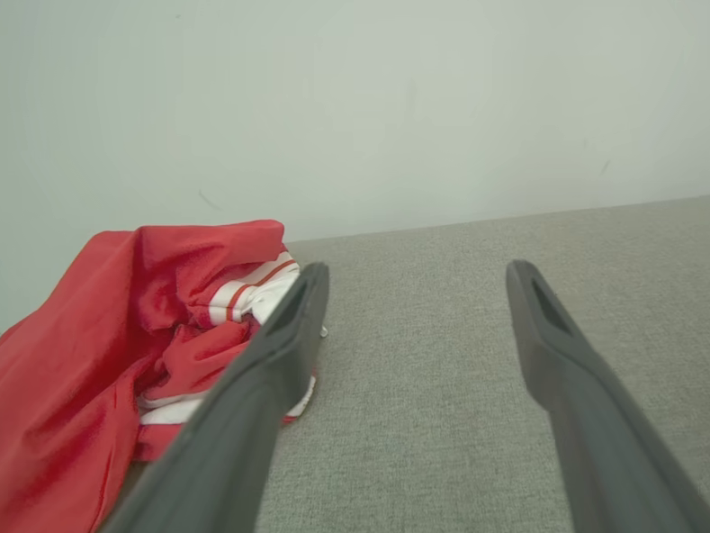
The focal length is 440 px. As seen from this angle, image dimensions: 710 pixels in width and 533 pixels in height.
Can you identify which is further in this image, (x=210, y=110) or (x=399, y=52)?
(x=210, y=110)

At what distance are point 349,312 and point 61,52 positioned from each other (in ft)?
1.82

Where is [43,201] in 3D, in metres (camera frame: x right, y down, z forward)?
(-0.467, -0.098, 0.703)

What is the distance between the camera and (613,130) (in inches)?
22.19

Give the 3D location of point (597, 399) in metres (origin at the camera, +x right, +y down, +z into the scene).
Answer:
(0.040, 0.022, 0.068)

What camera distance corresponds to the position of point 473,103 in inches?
22.55

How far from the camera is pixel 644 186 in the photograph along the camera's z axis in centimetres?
59.0

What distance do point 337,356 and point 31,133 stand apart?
61.8 cm

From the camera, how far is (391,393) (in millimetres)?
268

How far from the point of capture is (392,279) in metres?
0.38

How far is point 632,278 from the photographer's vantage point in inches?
12.17

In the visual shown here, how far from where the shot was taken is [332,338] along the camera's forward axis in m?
0.33

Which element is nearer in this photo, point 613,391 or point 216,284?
point 613,391

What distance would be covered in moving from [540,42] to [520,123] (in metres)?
0.10

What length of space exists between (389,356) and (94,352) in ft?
0.57

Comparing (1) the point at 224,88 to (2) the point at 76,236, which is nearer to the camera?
(1) the point at 224,88

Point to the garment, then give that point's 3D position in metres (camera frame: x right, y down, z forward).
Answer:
(61, 390), at (-0.160, 0.068, 0.256)

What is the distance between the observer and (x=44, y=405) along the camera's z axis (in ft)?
0.83
